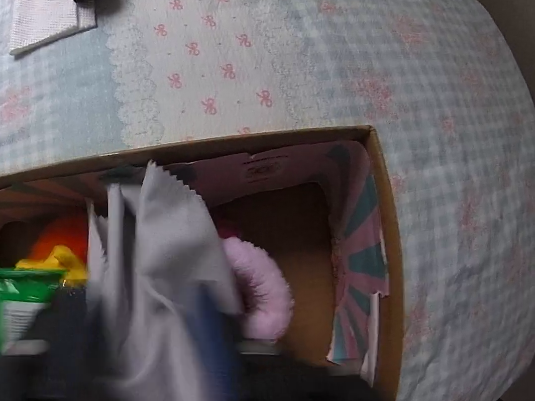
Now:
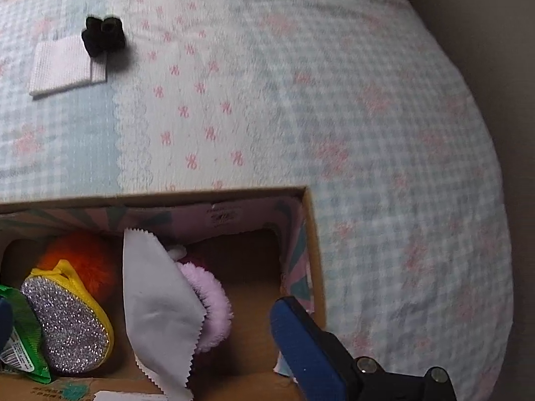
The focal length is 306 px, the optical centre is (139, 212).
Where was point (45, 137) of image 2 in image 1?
[31, 97]
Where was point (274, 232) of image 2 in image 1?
[321, 187]
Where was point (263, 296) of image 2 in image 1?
[311, 268]
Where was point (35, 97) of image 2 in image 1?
[16, 56]
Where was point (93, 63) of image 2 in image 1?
[79, 8]
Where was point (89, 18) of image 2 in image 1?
out of view
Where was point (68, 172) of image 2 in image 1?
[61, 134]
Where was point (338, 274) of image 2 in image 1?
hidden
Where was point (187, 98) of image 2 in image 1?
[196, 33]
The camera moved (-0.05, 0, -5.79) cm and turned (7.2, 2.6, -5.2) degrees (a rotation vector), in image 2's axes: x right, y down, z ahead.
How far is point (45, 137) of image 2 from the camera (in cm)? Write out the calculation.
Match in image 1: (31, 97)
Lens distortion: too large to triangulate
Depth by eye ≈ 34.9 cm
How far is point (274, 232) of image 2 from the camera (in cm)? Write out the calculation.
Match in image 1: (321, 187)
Lens distortion: too large to triangulate
Depth by eye ≈ 25.5 cm
